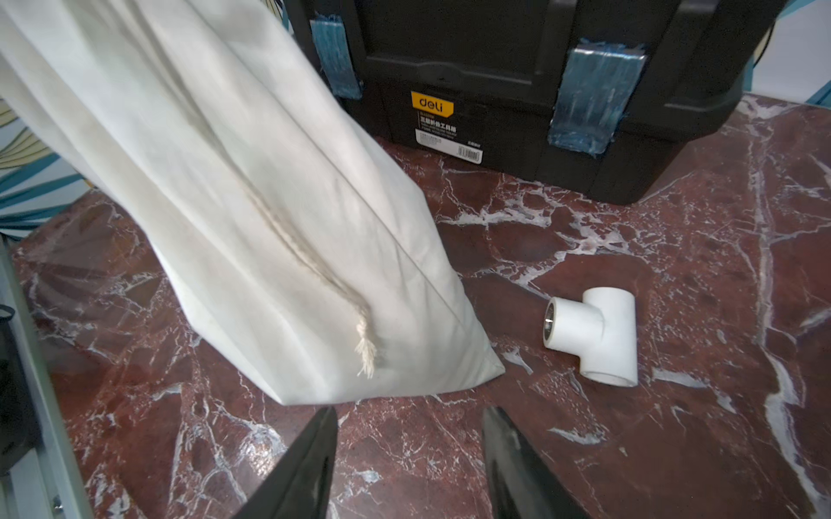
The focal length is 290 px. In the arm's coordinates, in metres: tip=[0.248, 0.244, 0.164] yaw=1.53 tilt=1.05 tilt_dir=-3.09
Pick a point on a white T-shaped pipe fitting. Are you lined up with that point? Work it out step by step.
White T-shaped pipe fitting: at (590, 328)
Going straight down, the gripper lands at: (441, 443)
Error right in the picture ~ 0.114 m
Error up in the picture ~ 0.066 m
Picture right, in the arm's axes = (cos(yaw), sin(yaw)) = (cos(1.53), sin(1.53)) = (0.041, 0.999)
Picture up, in the arm's axes = (-sin(yaw), cos(yaw)) = (-0.999, 0.041)
Move = error right * picture right + error up * picture up = 0.114 * (0.041, 0.999) + 0.066 * (-0.999, 0.041) = (-0.061, 0.117) m
New position = tip + move = (0.248, 0.244) + (-0.061, 0.117) = (0.187, 0.361) m
Length of the move = sqrt((-0.061)**2 + 0.117**2) = 0.132 m
Lined up (within 0.02 m)? 0.132 >= 0.02, so no
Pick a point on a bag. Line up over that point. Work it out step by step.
Bag: at (180, 100)
Going straight down, the gripper lands at: (441, 443)
Error right in the picture ~ -0.062 m
Error up in the picture ~ 0.077 m
Picture right, in the arm's axes = (cos(yaw), sin(yaw)) = (cos(1.53), sin(1.53)) = (0.041, 0.999)
Picture up, in the arm's axes = (-sin(yaw), cos(yaw)) = (-0.999, 0.041)
Move = error right * picture right + error up * picture up = -0.062 * (0.041, 0.999) + 0.077 * (-0.999, 0.041) = (-0.079, -0.059) m
New position = tip + move = (0.248, 0.244) + (-0.079, -0.059) = (0.169, 0.185) m
Length of the move = sqrt((-0.079)**2 + (-0.059)**2) = 0.099 m
Lined up before moving (within 0.02 m)? 0.099 >= 0.02, so no
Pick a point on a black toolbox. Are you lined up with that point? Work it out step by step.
Black toolbox: at (468, 58)
Going straight down, the gripper lands at: (441, 443)
Error right in the picture ~ 0.045 m
Error up in the picture ~ 0.260 m
Picture right, in the arm's axes = (cos(yaw), sin(yaw)) = (cos(1.53), sin(1.53)) = (0.041, 0.999)
Picture up, in the arm's axes = (-sin(yaw), cos(yaw)) = (-0.999, 0.041)
Move = error right * picture right + error up * picture up = 0.045 * (0.041, 0.999) + 0.260 * (-0.999, 0.041) = (-0.258, 0.056) m
New position = tip + move = (0.248, 0.244) + (-0.258, 0.056) = (-0.010, 0.300) m
Length of the move = sqrt((-0.258)**2 + 0.056**2) = 0.264 m
Lined up (within 0.02 m)? 0.264 >= 0.02, so no
